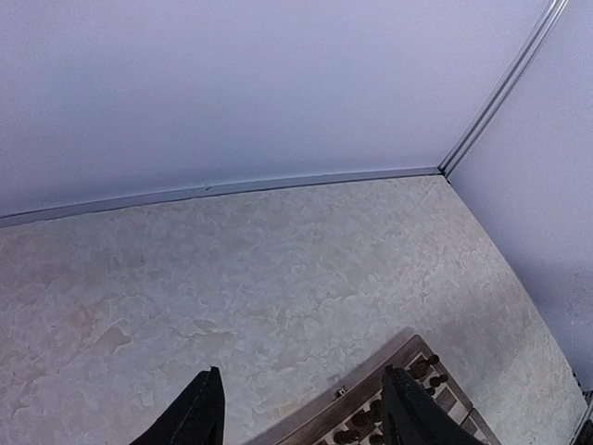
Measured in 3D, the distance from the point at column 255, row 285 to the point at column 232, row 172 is twenty-one centimetres.
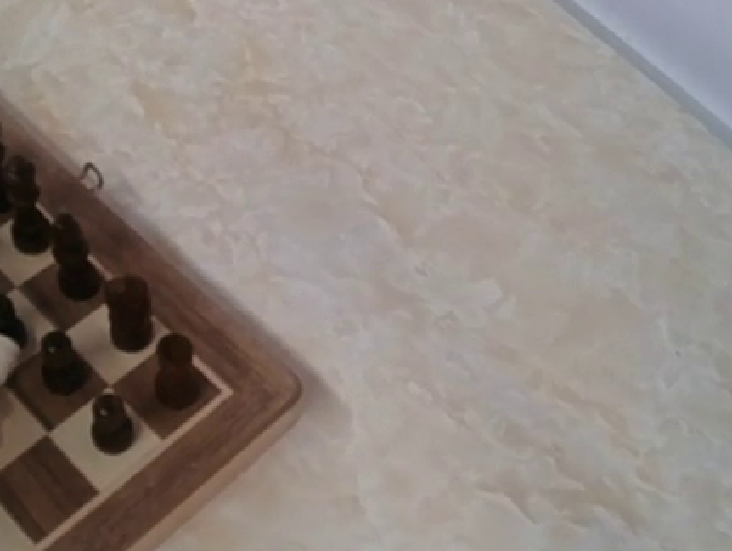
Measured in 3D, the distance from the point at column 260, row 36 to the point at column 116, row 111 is ten centimetres.
